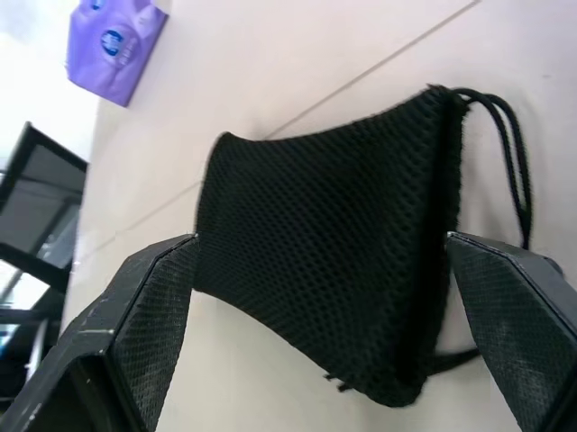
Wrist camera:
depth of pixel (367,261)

Pixel (367,261) sits about 137 mm away.

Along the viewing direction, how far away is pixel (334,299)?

144 mm, roughly.

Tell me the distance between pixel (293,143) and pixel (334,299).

approx 84 mm

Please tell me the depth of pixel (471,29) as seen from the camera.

Close to 154 mm.

